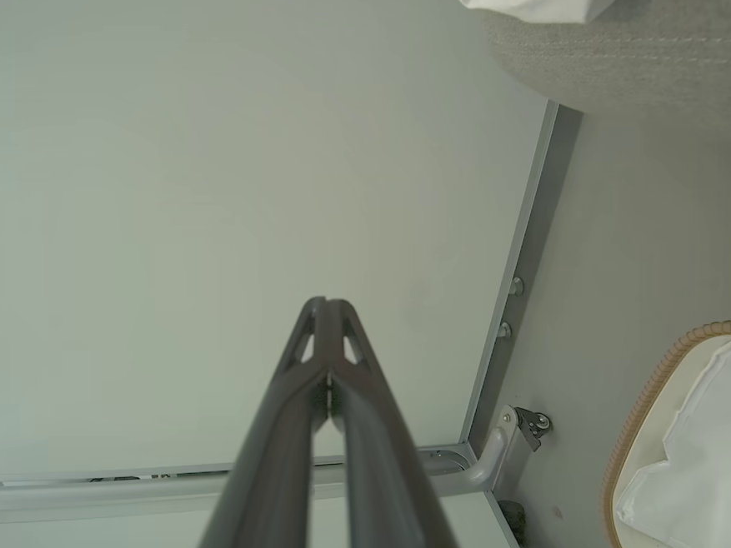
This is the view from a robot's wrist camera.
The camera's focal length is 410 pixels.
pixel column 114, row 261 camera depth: 24.2 inches
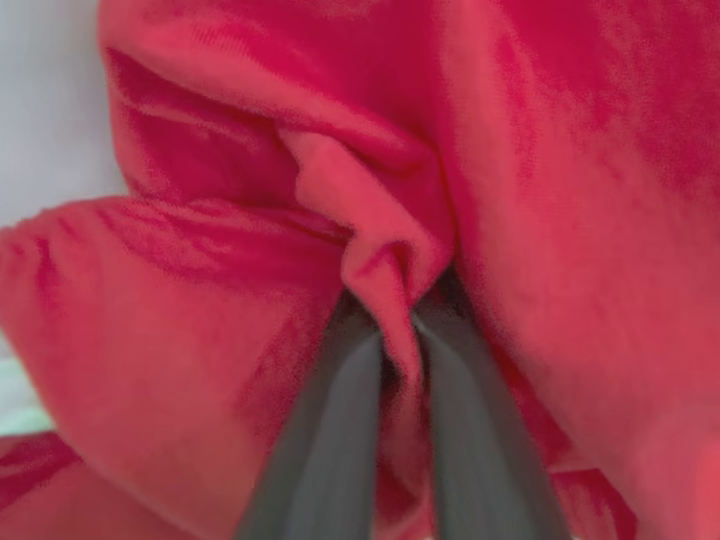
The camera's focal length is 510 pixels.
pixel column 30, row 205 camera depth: 4.6 inches
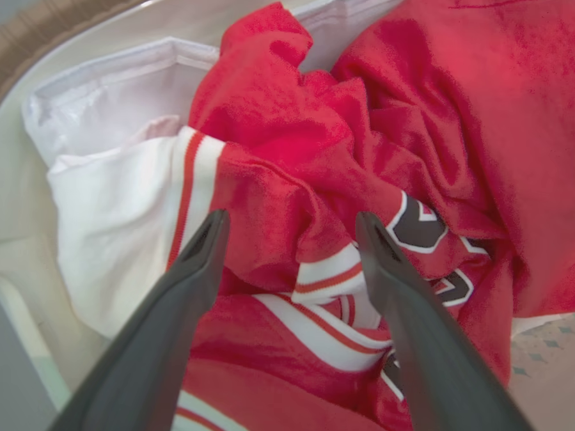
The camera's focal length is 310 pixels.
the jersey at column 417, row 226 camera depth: 5.3 inches
